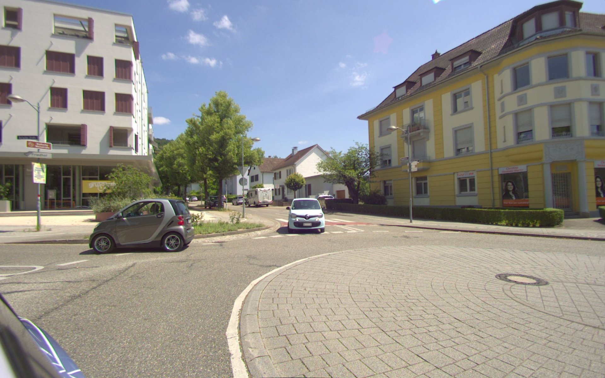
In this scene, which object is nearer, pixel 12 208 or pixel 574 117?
pixel 574 117

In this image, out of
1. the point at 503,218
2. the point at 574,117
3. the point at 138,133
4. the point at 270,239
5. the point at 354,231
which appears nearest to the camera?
the point at 270,239

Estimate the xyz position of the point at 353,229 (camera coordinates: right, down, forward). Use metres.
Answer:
(2.81, 2.05, 15.93)

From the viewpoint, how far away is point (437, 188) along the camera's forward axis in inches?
1071

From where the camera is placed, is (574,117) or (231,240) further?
(574,117)

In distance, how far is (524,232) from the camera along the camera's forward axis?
43.9ft

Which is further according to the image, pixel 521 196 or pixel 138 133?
pixel 138 133

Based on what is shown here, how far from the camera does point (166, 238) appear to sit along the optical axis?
29.4ft

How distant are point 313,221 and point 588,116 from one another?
17977mm

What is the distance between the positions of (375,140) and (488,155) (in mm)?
13194

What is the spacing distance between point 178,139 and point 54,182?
122 ft

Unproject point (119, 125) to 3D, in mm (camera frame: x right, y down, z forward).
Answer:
(-15131, -5175, 26716)

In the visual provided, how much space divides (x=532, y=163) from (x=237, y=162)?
25180 mm

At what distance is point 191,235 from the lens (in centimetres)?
896

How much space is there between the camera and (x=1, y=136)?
93.2 ft

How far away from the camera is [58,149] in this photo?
25.0 metres

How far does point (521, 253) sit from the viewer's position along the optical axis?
8.09 meters

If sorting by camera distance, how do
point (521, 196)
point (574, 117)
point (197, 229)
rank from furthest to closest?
point (521, 196)
point (574, 117)
point (197, 229)

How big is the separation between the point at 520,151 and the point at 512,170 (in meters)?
1.55

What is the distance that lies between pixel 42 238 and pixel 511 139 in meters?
26.2

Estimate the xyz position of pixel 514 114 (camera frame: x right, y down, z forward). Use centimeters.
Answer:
(1447, -474, 2098)

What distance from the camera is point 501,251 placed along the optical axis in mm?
8423

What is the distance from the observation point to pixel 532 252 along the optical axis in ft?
26.9
